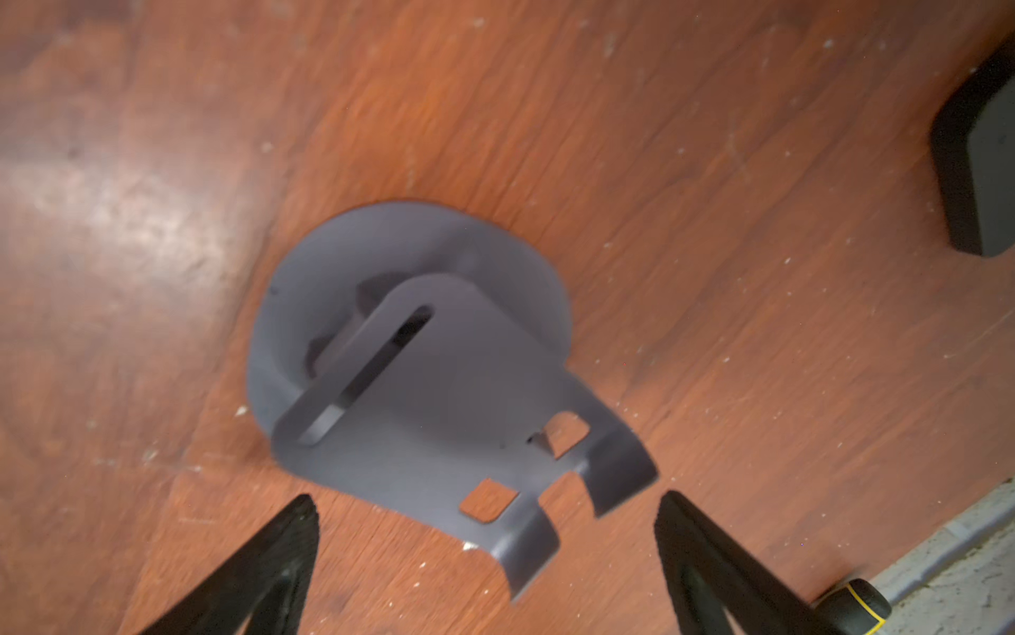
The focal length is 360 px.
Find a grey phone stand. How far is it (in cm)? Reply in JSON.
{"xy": [368, 334], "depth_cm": 7.5}
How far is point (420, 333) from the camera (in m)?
0.08
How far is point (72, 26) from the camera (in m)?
0.06
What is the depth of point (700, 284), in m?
0.11
